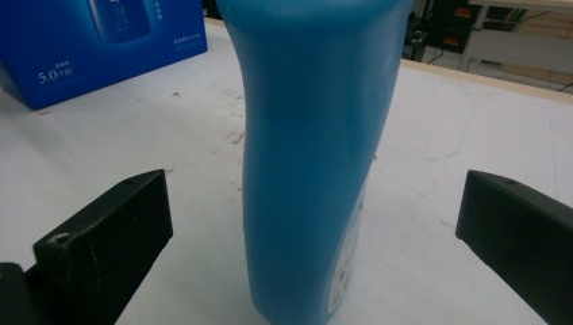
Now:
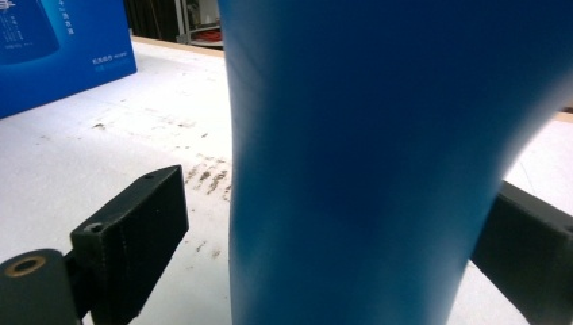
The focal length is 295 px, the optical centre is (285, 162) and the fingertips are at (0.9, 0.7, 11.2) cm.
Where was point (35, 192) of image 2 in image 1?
[133, 139]
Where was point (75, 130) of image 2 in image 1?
[159, 96]
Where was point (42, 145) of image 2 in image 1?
[137, 106]
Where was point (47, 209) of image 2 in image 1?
[140, 150]
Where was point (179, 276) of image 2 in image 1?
[222, 206]
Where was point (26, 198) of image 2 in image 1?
[126, 143]
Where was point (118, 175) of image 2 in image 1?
[188, 132]
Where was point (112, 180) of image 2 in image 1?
[184, 135]
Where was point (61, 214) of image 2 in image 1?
[148, 155]
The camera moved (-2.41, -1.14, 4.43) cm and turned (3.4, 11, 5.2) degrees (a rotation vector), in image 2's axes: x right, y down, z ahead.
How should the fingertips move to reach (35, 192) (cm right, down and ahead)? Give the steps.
In image 1: (133, 139)
Lens distortion: small
Corrected for the turn = (133, 139) rotated by (-3.4, -11, -5.2) degrees = (52, 173)
Parallax in y = 173 - 192 = -19 px
Pixels from centre = 173 - 162 = 11 px
Depth = (focal length * move down - pixels from centre * move ahead) / parallax = (295 * (-1.14) - 11 * 4.43) / (-19) = (-336.3 - 48.73) / (-19) = -385.03 / (-19) = 20.3 cm
Right of the camera: about -17.4 cm
Down from the camera: about 2.2 cm
Offset = (right, down, depth) - fingertips = (-17.4, 2.2, 20.3) - (0.9, 0.7, 11.2) = (-18.3, 1.5, 9.1) cm
Is that point where the fingertips would close? no
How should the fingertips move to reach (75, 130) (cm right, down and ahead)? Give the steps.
In image 1: (159, 96)
Lens distortion: small
Corrected for the turn = (159, 96) rotated by (-3.4, -11, -5.2) degrees = (82, 123)
Parallax in x = 82 - 75 = 7 px, too small to triangulate
Estimated depth: about 26.7 cm
Right of the camera: about -19.3 cm
Down from the camera: about -2.9 cm
Offset = (right, down, depth) - fingertips = (-19.3, -2.9, 26.7) - (0.9, 0.7, 11.2) = (-20.2, -3.6, 15.5) cm
Is that point where the fingertips would close? no
